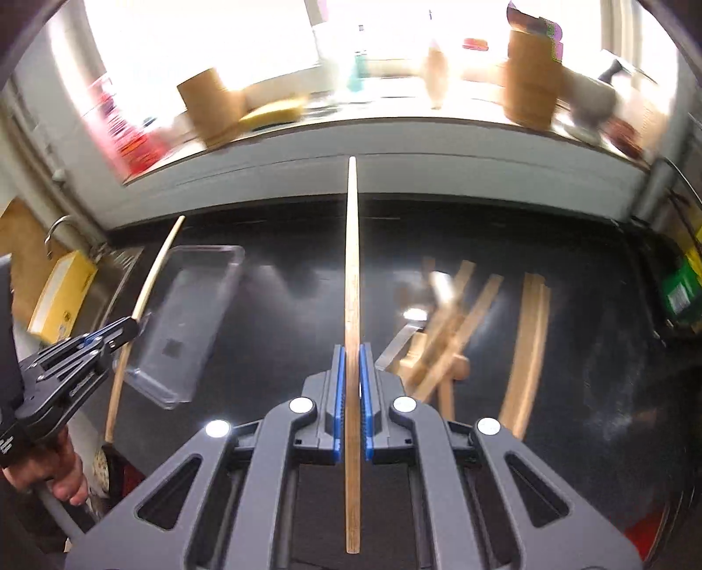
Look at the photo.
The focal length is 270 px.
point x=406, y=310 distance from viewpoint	34.0 centimetres
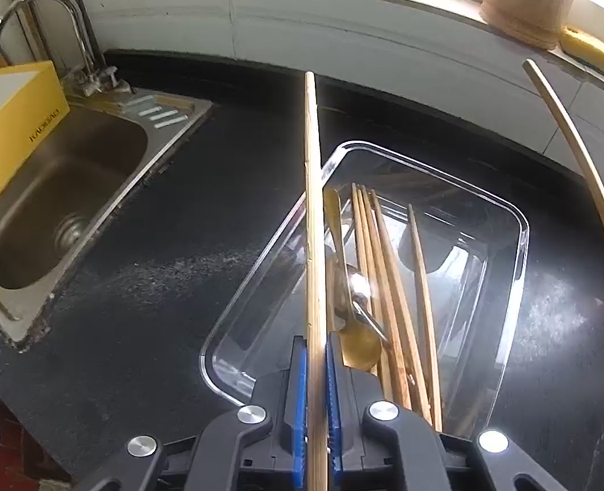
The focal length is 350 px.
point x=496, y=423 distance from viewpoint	23.7 centimetres
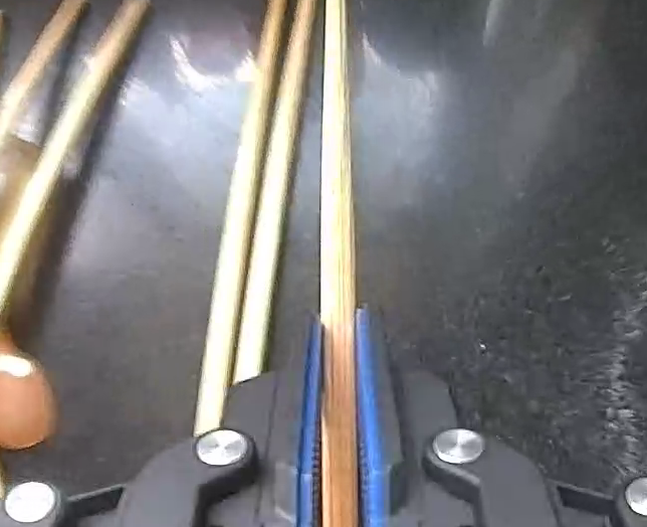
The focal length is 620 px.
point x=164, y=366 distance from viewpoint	17.8 centimetres
